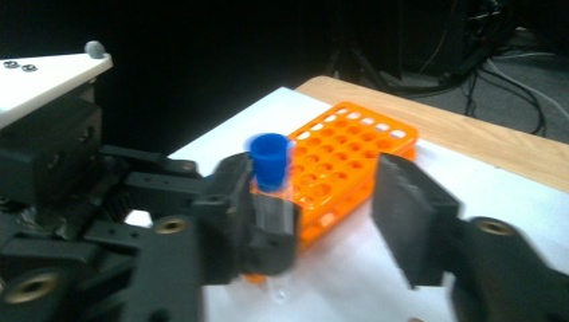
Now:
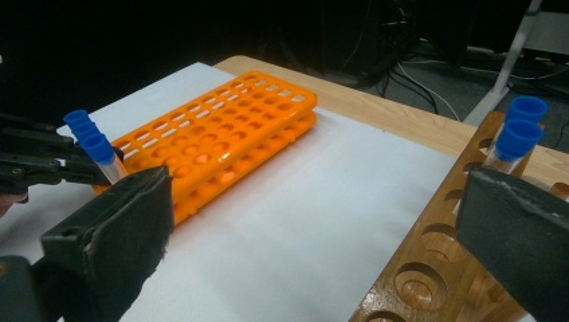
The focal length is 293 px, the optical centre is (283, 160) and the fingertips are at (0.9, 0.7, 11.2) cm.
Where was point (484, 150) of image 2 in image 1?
out of view
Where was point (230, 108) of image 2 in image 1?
[325, 144]
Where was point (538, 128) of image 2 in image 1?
out of view
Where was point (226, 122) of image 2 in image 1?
[323, 161]
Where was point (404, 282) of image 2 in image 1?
out of view
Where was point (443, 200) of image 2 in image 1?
out of view
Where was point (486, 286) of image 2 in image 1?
out of view
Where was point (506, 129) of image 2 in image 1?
out of view
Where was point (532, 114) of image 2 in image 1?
out of view
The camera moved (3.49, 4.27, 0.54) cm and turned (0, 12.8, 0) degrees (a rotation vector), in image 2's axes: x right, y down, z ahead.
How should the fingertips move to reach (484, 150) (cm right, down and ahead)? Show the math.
Match in image 1: out of view, so can't triangulate
Estimated depth: about 20.0 cm
Right of the camera = (x - centre x) * depth / focal length = (484 - 283) * 20.0 / 293 = 13.7 cm
Down from the camera = (y - centre y) * depth / focal length = (150 - 160) * 20.0 / 293 = -0.7 cm
From the fingertips = (right, down, depth) - fingertips = (13.7, -0.7, 20.0) - (0.9, 0.7, 11.2) = (12.8, -1.4, 8.8) cm
If I closed now, would that point be between the fingertips? no
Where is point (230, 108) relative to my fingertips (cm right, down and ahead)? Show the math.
Match in image 1: (325, 144)
Lens distortion: small
With the camera's turn undone = (325, 144) rotated by (0, -12.8, 0) degrees = (259, 144)
Parallax in y = 144 - 108 = 36 px
Pixels from centre = 144 - 160 = -16 px
Depth = (focal length * move down - pixels from centre * move ahead) / parallax = (293 * 4.27 - (-16) * 0.54) / 36 = (1251.11 - (-8.64)) / 36 = 1259.75 / 36 = 35.0 cm
Right of the camera = (x - centre x) * depth / focal length = (230 - 283) * 35.0 / 293 = -6.3 cm
Down from the camera = (y - centre y) * depth / focal length = (108 - 160) * 35.0 / 293 = -6.2 cm
From the fingertips = (right, down, depth) - fingertips = (-6.3, -6.2, 35.0) - (0.9, 0.7, 11.2) = (-7.2, -6.9, 23.8) cm
If I closed now, would that point be between the fingertips? no
